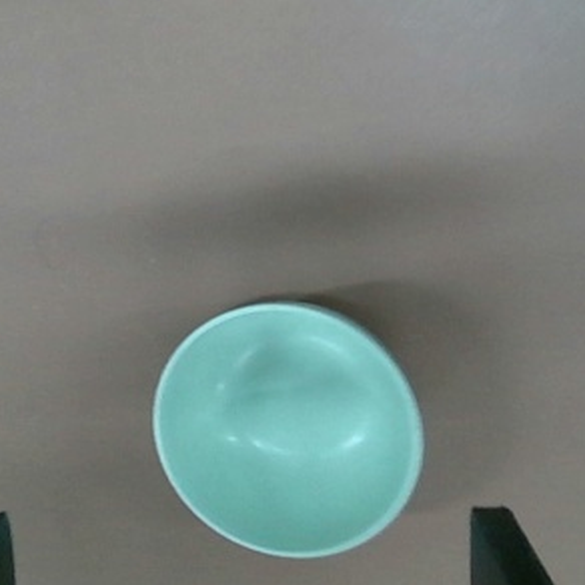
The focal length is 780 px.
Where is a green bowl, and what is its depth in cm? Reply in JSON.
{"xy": [285, 413], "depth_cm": 43.7}
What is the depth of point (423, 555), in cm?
44.4
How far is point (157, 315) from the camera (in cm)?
44.6
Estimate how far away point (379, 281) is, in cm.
41.7
